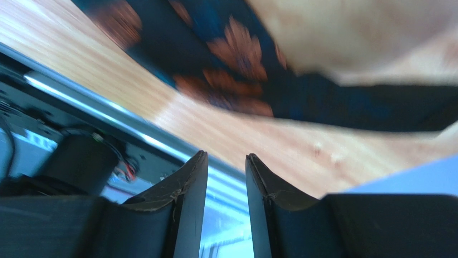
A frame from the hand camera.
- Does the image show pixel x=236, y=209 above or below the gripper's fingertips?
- Below
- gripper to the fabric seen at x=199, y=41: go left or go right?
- Left
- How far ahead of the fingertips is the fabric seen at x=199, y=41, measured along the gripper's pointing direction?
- 6.4 cm
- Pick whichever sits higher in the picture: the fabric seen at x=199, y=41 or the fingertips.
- The fabric seen at x=199, y=41
